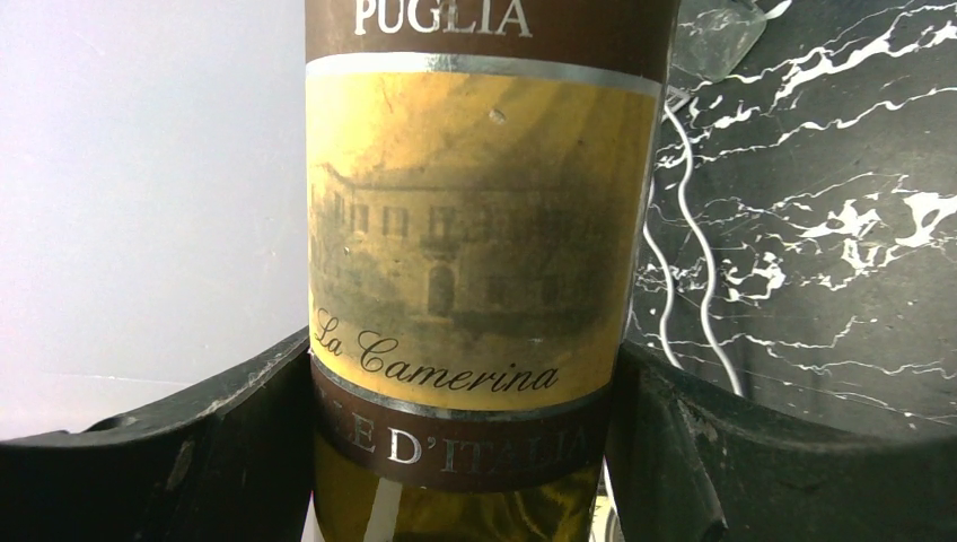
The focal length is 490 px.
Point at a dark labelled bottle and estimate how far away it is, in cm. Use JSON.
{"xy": [483, 101], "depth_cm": 7.1}
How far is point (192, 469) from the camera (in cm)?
7.1
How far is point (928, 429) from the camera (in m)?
0.229
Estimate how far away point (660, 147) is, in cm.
41.0
